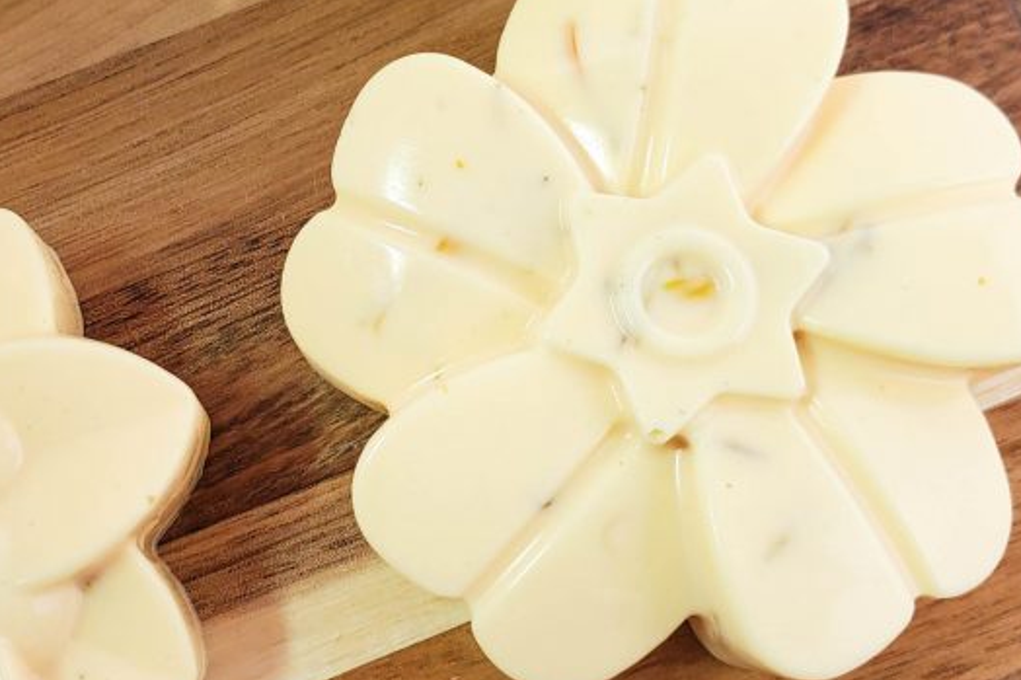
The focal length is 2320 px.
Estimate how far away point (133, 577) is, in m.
0.226
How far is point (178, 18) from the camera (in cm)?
25.2
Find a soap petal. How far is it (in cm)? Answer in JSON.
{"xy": [679, 55], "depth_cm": 22.6}
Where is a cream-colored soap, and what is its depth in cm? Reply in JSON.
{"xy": [675, 322], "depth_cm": 21.9}
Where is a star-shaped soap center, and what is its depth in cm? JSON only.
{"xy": [684, 297], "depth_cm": 22.0}
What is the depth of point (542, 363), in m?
0.220
